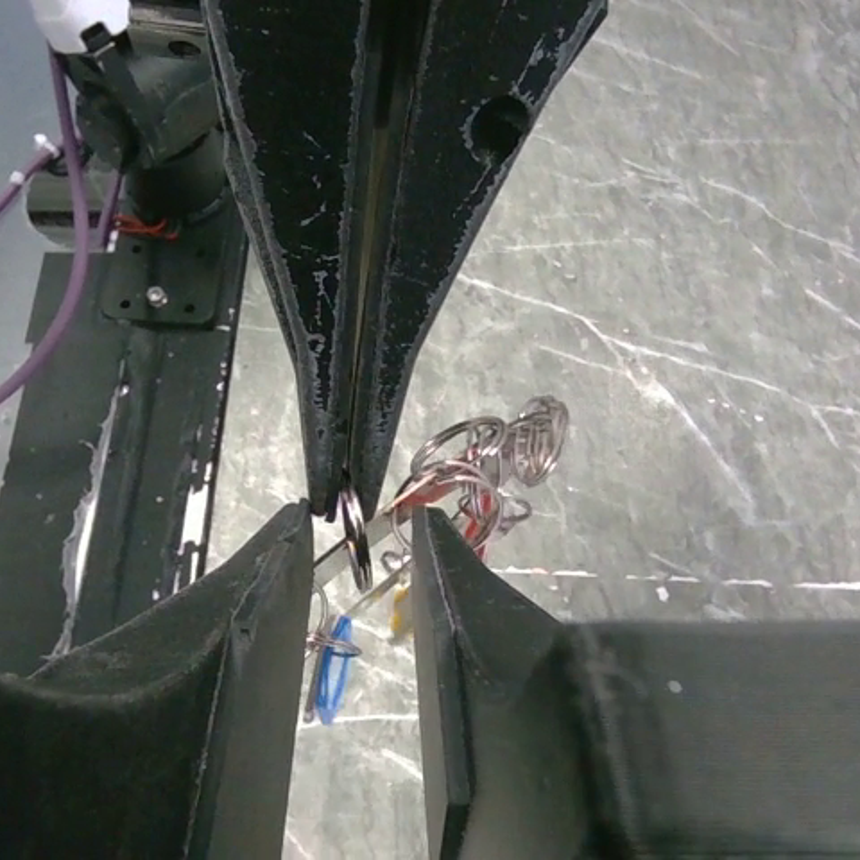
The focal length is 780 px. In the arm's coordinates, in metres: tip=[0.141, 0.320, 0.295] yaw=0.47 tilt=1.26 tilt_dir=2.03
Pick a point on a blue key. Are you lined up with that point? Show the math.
Blue key: at (334, 663)
Where the gripper would land if lowered vertically: (363, 524)
Gap right in the picture ≈ -0.021 m
Gap up in the picture ≈ 0.001 m
Picture right, in the arm's axes = (cos(yaw), sin(yaw)) = (cos(0.47), sin(0.47)) = (0.892, 0.453)
Picture up, in the arm's axes = (-sin(yaw), cos(yaw)) = (-0.453, 0.892)
Move = gap right × picture right + gap up × picture up = -0.021 × (0.892, 0.453) + 0.001 × (-0.453, 0.892) = (-0.019, -0.009) m
Target = tip + move = (0.141, 0.320) + (-0.019, -0.009) = (0.122, 0.311) m
Length of the move = √((-0.019)² + (-0.009)²) = 0.021 m
Lined up (within 0.02 m)? 0.021 ≥ 0.02, so no
